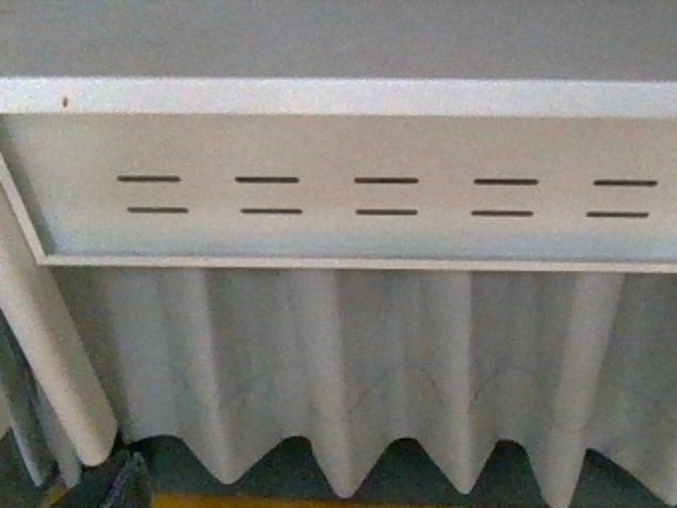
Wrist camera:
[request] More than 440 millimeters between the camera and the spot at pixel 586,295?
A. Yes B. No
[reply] A. Yes
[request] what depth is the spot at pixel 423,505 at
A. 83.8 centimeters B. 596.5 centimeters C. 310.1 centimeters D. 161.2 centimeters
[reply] A. 83.8 centimeters
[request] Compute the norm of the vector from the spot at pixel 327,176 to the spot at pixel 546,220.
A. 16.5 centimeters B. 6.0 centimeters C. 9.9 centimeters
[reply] A. 16.5 centimeters
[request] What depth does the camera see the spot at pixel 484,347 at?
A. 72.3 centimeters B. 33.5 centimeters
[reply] A. 72.3 centimeters
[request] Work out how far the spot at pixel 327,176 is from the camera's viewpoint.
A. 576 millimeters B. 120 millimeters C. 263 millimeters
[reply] A. 576 millimeters
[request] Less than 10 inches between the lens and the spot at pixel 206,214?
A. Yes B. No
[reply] B. No
